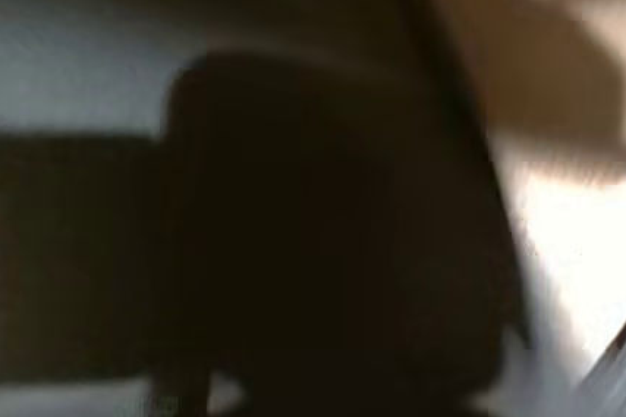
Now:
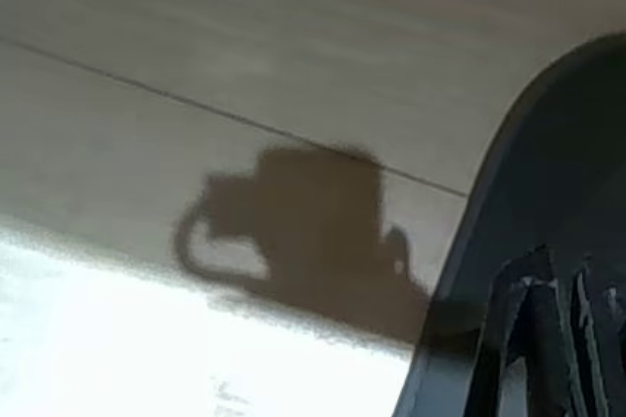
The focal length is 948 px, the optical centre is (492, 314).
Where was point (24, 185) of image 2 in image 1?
out of view
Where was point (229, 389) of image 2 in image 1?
out of view
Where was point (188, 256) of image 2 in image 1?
out of view
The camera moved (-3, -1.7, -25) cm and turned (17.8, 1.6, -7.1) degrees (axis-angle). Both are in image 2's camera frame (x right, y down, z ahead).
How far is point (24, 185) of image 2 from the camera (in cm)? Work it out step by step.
Same point in image 1: out of view, so can't triangulate
Estimated depth ≈ 39.4 cm
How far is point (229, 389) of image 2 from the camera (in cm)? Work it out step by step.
Same point in image 1: out of view, so can't triangulate
Estimated depth ≈ 40.3 cm
